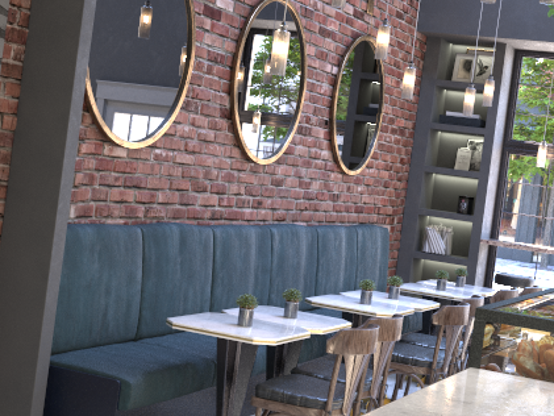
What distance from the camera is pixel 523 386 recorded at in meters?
2.72

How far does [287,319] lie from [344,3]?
1759mm

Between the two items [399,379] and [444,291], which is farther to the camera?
[444,291]

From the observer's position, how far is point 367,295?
755 cm

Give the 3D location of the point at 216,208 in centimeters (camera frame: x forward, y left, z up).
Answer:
(776, 40, 0)

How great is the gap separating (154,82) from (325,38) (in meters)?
2.62

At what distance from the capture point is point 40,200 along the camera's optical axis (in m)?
5.61

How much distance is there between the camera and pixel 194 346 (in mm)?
6661

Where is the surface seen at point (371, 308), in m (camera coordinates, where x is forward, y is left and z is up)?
(7.37, -0.60, -0.64)

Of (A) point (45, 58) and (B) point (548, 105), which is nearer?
(A) point (45, 58)

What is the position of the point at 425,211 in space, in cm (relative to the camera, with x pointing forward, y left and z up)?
(1136, -146, -3)

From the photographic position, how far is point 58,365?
580 cm

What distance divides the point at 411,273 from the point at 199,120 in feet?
15.1

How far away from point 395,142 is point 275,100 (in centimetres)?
287

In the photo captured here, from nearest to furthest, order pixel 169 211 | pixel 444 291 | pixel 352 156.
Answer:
pixel 169 211, pixel 444 291, pixel 352 156

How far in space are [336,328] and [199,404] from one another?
3.09 ft

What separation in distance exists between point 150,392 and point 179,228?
1453mm

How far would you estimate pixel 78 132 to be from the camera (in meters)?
5.64

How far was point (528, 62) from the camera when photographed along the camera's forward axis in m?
11.4

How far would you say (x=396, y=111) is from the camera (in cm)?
1083

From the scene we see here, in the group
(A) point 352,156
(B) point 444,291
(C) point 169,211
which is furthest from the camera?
(A) point 352,156

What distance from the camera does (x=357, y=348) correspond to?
5.58m

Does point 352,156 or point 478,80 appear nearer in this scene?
point 352,156
